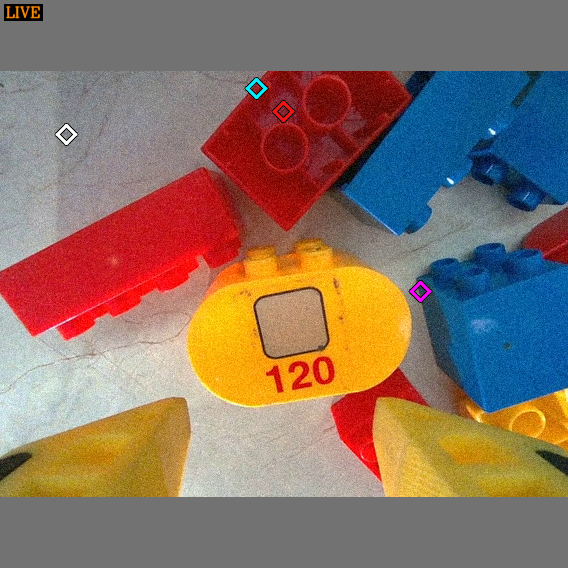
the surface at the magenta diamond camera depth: 0.128 meters.
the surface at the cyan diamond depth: 0.086 meters.
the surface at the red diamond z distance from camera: 0.095 meters.
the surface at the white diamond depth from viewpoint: 0.109 meters.
